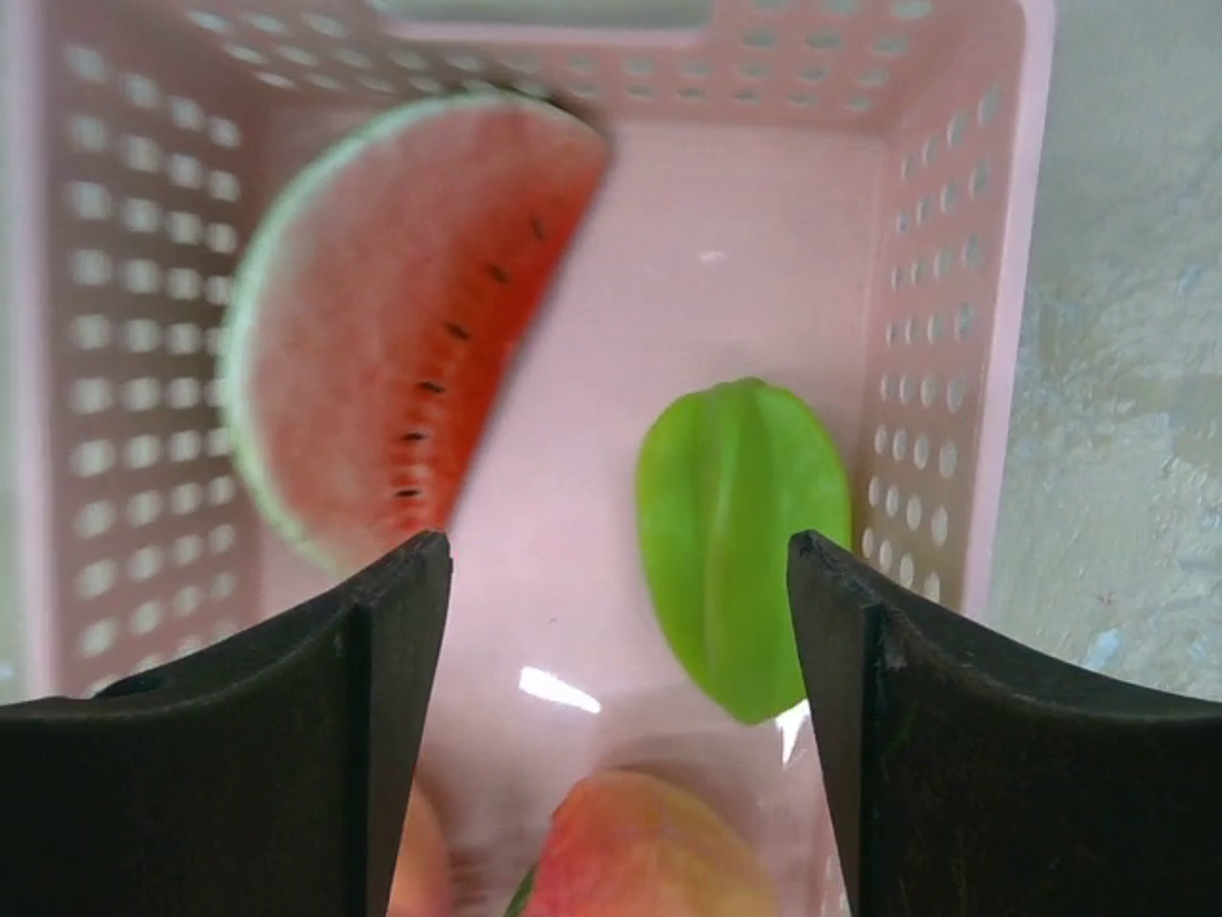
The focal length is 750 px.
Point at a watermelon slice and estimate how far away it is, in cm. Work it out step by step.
Pixel: (392, 277)
Opposite edges: (280, 534), (478, 95)
Size in pixels = √((478 - 280)² + (534 - 95)²) = 482 px
Actual size ≈ 12.5 cm
Depth = focal length · actual size / size in pixels = 750 · 12.5 / 482 = 19.5 cm
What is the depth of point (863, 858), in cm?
10.2
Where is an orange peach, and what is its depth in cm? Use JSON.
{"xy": [634, 849], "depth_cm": 20.1}
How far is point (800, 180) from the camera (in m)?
0.22
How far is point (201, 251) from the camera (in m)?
0.20
